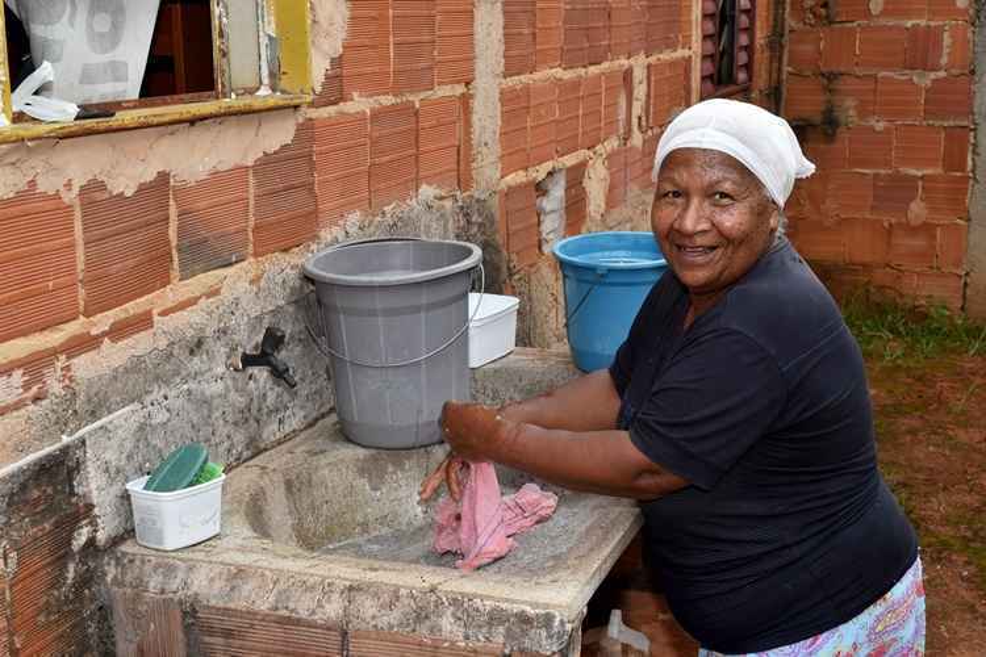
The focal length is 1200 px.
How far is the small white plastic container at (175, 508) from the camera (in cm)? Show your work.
Edge pixels: (131, 513), (221, 513)
Actual size ≈ 18.2 cm
Apparent size = 221 - 131 = 90 px
Distance = focal length * actual size / apparent size = 1200 * 18.2 / 90 = 242.7 cm
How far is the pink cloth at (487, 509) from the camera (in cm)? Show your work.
Edge pixels: (526, 483), (467, 570)
Actual size ≈ 24.6 cm
Apparent size = sqrt((526 - 467)^2 + (570 - 483)^2) = 105 px
Distance = focal length * actual size / apparent size = 1200 * 24.6 / 105 = 281.1 cm
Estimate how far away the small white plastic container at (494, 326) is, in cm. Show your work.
Edge pixels: (482, 293), (479, 367)
Actual size ≈ 23.3 cm
Apparent size = sqrt((482 - 479)^2 + (367 - 293)^2) = 74 px
Distance = focal length * actual size / apparent size = 1200 * 23.3 / 74 = 377.8 cm
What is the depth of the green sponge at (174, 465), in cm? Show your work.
Edge pixels: (201, 443), (153, 491)
Actual size ≈ 14.0 cm
Apparent size = sqrt((201 - 153)^2 + (491 - 443)^2) = 68 px
Distance = focal length * actual size / apparent size = 1200 * 14.0 / 68 = 247.1 cm
